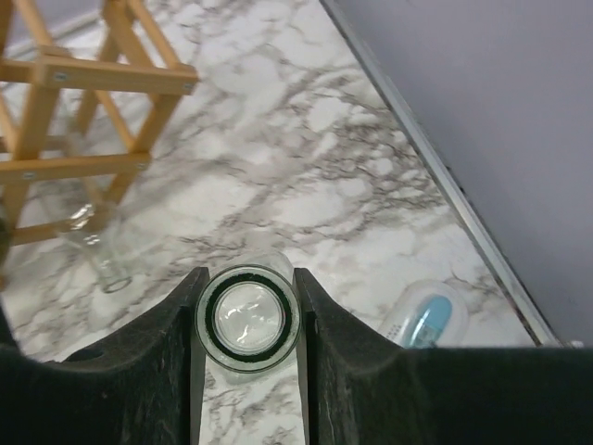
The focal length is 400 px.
Give me the depth of the surface at x=159, y=257.
The surface at x=159, y=257 lies at roughly 45.5 cm from the camera.
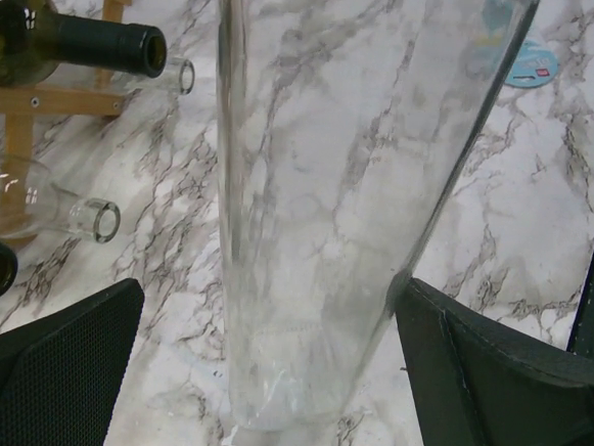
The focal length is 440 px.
Give me the depth of the surface at x=354, y=433.
The surface at x=354, y=433 lies at roughly 28.9 cm from the camera.
